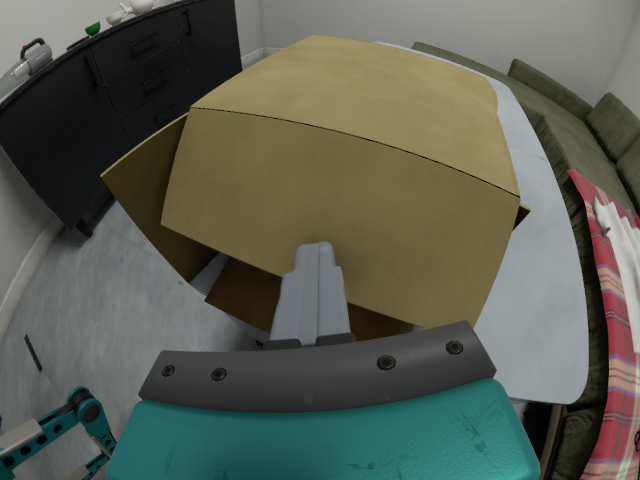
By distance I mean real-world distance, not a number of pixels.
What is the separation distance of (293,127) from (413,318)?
0.14 meters

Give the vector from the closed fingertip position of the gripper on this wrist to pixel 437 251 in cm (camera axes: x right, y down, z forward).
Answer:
(7.1, -0.7, -1.1)

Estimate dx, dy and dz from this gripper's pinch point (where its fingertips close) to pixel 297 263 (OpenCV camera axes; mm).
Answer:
(-10, -2, -24)

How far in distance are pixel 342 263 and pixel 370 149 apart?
71mm

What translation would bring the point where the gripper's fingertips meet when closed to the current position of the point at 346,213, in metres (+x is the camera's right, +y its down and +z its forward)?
(0.017, -0.030, -0.001)

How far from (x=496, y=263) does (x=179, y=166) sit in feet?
0.77

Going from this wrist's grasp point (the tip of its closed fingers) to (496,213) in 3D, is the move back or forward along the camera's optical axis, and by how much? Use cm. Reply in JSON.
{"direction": "back", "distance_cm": 2.1}

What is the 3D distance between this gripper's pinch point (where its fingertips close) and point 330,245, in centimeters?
1.7

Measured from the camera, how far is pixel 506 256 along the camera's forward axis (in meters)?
0.34

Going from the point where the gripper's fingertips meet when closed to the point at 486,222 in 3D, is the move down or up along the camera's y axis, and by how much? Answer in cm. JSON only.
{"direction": "up", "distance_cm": 2.5}

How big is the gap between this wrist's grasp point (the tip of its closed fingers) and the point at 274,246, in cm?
3.2

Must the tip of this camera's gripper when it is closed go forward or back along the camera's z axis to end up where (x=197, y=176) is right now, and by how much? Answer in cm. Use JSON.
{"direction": "forward", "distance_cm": 2.0}

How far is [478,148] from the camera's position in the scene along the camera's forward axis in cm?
15.6

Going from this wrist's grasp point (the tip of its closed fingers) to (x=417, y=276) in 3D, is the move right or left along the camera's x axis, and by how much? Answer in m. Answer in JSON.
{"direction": "right", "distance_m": 0.060}

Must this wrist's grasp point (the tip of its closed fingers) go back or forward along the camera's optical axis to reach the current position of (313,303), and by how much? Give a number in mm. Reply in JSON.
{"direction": "back", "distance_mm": 55}

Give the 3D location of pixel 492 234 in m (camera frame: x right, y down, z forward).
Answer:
(0.105, -0.003, 0.133)

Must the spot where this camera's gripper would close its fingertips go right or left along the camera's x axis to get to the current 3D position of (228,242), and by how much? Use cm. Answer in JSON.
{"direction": "left", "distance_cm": 6.2}

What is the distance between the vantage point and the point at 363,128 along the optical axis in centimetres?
15.7

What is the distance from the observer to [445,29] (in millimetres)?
1452

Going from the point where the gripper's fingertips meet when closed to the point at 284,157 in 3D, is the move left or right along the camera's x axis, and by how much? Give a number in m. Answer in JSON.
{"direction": "left", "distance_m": 0.021}
